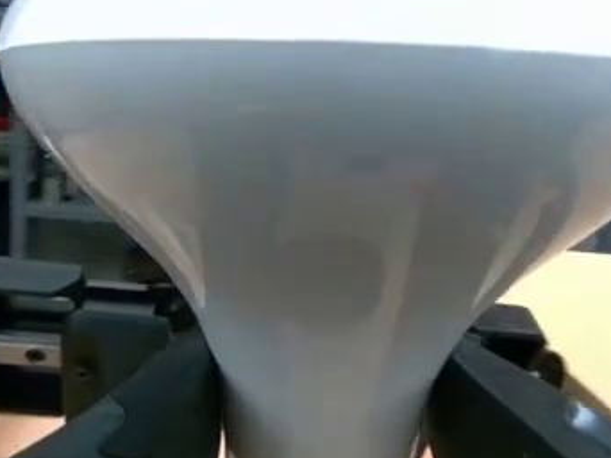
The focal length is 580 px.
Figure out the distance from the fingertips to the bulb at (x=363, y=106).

About 63 mm

